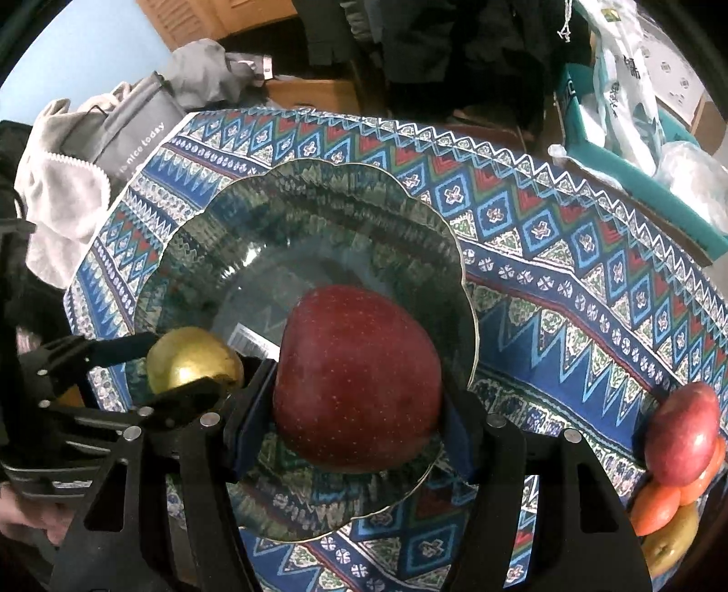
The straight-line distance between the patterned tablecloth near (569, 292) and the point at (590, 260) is 3 centimeters.
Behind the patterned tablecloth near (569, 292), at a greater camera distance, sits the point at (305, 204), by 10 centimeters.
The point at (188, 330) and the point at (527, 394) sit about 20 centimeters from each other.
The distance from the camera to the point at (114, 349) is 14 centimeters.
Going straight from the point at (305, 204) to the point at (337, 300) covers 17 centimeters.
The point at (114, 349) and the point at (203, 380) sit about 9 centimeters from each other.
